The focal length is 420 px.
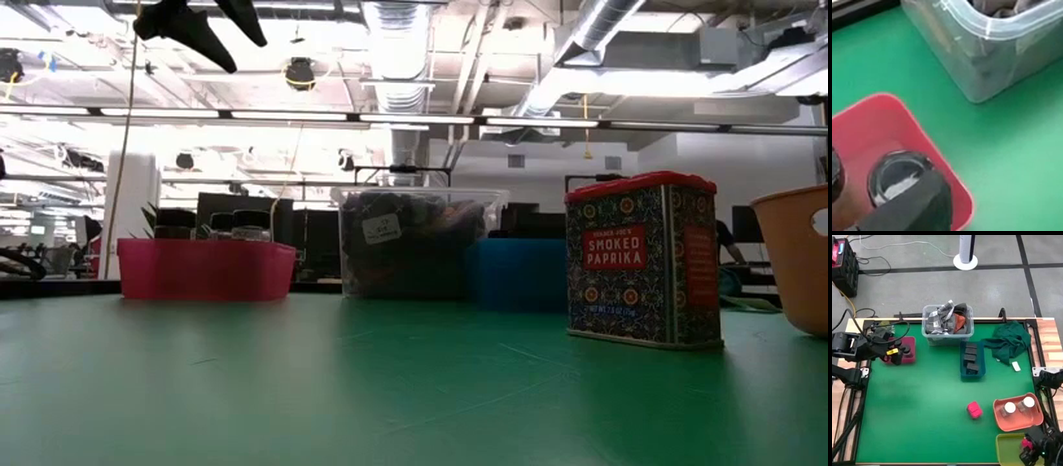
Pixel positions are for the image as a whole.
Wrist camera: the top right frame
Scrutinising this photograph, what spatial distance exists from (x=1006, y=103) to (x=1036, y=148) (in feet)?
0.180

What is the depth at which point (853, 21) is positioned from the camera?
0.454m

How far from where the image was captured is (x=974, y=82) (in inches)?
15.20

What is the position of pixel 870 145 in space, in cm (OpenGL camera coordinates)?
(-6.6, -2.7, -39.2)

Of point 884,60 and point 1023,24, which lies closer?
point 1023,24

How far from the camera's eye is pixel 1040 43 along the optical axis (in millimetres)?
365

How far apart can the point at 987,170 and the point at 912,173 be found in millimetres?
130

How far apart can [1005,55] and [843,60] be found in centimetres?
17.4

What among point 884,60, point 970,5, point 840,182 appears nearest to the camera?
point 840,182

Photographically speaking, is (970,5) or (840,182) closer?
(840,182)

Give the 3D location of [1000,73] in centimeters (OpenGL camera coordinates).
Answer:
(4.9, 3.8, -38.0)

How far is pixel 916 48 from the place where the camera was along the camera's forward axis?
1.469 feet

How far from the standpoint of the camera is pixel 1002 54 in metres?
0.340

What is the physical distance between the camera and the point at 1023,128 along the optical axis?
41.4 cm

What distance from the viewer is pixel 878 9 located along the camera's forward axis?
460mm

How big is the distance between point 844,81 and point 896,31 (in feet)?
0.251

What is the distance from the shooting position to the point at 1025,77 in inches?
16.92
